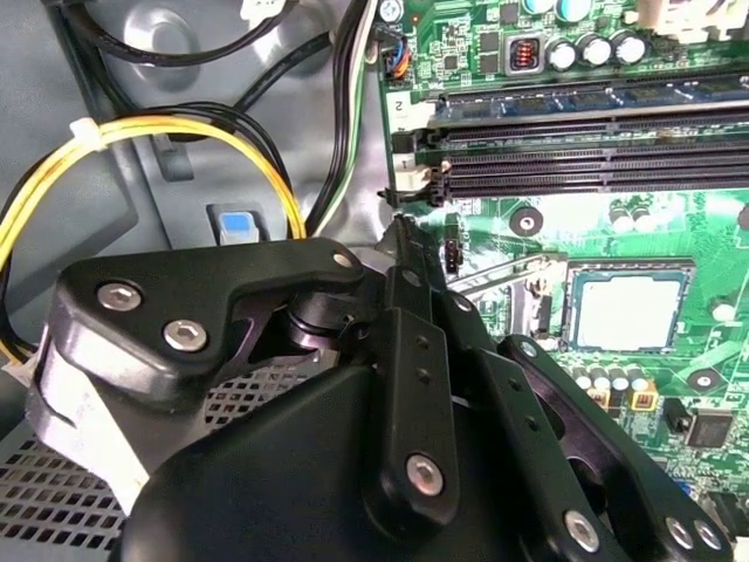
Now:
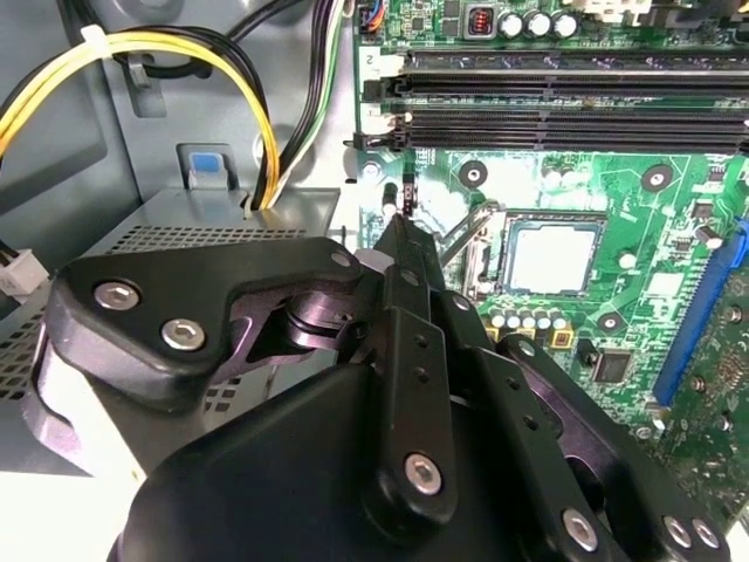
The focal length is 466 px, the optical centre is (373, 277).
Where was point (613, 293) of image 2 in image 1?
[707, 347]
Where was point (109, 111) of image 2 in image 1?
[138, 177]
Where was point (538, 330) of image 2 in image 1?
[614, 391]
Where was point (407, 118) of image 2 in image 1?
[445, 167]
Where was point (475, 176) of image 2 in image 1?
[529, 224]
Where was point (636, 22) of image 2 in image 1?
[723, 37]
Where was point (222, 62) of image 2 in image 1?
[227, 135]
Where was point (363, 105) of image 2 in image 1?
[395, 156]
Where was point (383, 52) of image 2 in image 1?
[413, 96]
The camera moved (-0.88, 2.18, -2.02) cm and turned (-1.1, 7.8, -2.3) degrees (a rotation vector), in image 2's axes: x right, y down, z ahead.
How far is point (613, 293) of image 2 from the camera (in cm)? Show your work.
Match in image 1: (707, 347)
Lens distortion: small
Without the rotation = (707, 347) rotated by (1.1, -7.8, 2.3) degrees = (616, 344)
Disparity in y = 344 - 293 = 51 px
Pixels from centre = 344 - 277 = 67 px
Depth = (focal length * move down - pixels from centre * move ahead) / disparity = (466 * 2.18 - 67 * (-2.02)) / 51 = (1015.88 - (-135.34)) / 51 = 1151.22 / 51 = 22.6 cm
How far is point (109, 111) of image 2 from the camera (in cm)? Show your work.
Match in image 1: (138, 177)
Lens distortion: small
Without the rotation = (138, 177) rotated by (1.1, -7.8, 2.3) degrees = (56, 147)
Disparity in x = 56 - 109 = -53 px
Pixels from centre = 56 - 373 = -317 px
Depth = (focal length * move right - pixels from centre * move ahead) / disparity = (466 * (-0.88) - (-317) * (-2.02)) / (-53) = (-410.08 - 640.34) / (-53) = -1050.42 / (-53) = 19.8 cm
